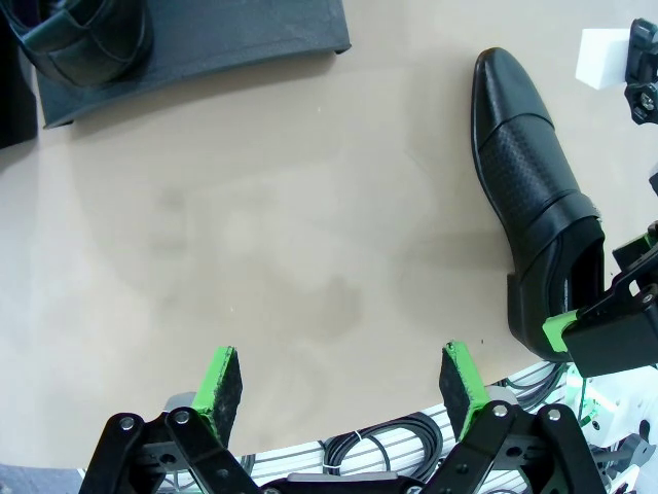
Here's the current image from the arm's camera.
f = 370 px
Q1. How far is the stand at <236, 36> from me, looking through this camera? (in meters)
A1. About 0.199 meters

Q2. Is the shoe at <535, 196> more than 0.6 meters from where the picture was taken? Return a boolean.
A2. False

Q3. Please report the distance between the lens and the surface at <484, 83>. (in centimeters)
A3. About 26.5 centimeters

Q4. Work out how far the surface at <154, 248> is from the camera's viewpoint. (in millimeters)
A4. About 268 millimeters

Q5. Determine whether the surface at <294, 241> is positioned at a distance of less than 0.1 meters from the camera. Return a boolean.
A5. False

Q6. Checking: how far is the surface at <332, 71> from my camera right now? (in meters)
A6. About 0.270 meters

